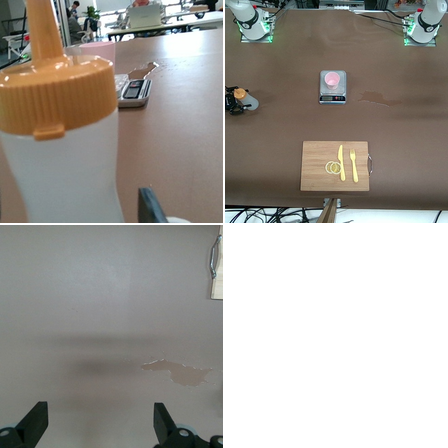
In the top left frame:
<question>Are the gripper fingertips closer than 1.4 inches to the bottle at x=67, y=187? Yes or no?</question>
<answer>no</answer>
